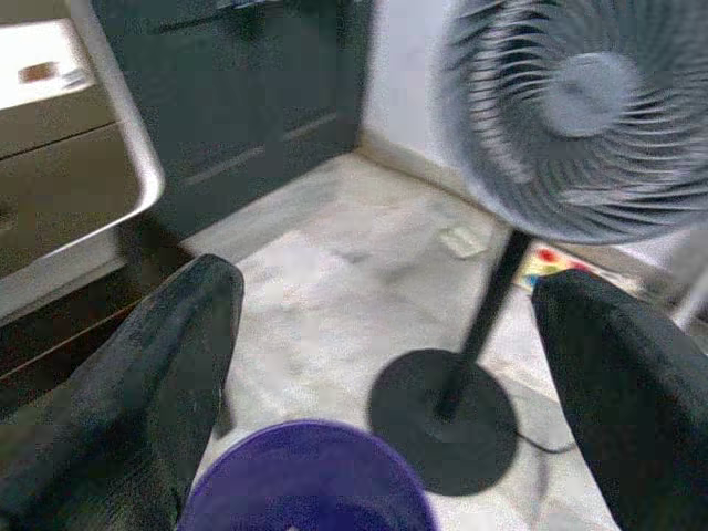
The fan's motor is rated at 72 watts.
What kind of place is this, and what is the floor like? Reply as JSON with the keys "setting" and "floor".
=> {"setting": "indoor room", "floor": "pale, smooth, marble-like"}
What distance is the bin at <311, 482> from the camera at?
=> approx. 23.6 inches
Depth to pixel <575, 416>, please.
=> approx. 3.4 inches
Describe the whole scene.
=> A grey fan on a dark stand with a round base stands on a pale floor near the corner of a room. A purple round container is at the bottom of the view between two dark gripper fingers. Behind them are a dark door-like panel, a white wall and a piece of brownish furniture on the left.
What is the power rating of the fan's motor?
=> 72 watts
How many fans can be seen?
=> There is one fan in view.
